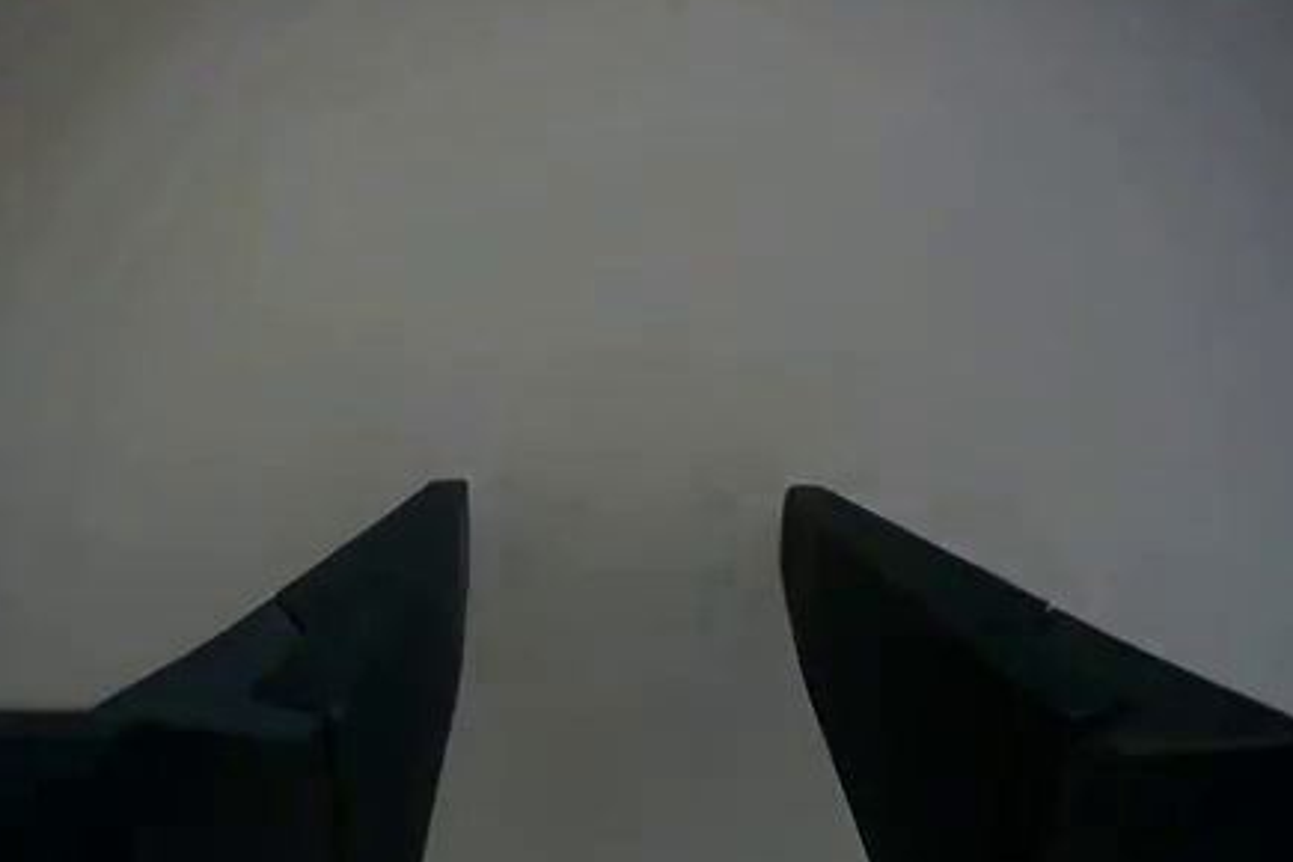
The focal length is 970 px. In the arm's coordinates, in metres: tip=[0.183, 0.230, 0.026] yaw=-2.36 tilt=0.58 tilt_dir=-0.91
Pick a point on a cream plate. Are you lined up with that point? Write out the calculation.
Cream plate: pixel (786, 185)
Where the gripper would land: (612, 552)
Error right in the picture ~ 0.025 m
Error up in the picture ~ 0.052 m
Picture right, in the arm's axes = (cos(yaw), sin(yaw)) = (cos(-2.36), sin(-2.36)) = (-0.710, -0.704)
Picture up, in the arm's axes = (-sin(yaw), cos(yaw)) = (0.704, -0.710)
Move = error right * picture right + error up * picture up = 0.025 * (-0.710, -0.704) + 0.052 * (0.704, -0.710) = (0.019, -0.055) m
New position = tip + move = (0.183, 0.230) + (0.019, -0.055) = (0.202, 0.175) m
Length of the move = sqrt(0.019**2 + (-0.055)**2) = 0.058 m
Lined up (within 0.02 m)? 0.058 >= 0.02, so no
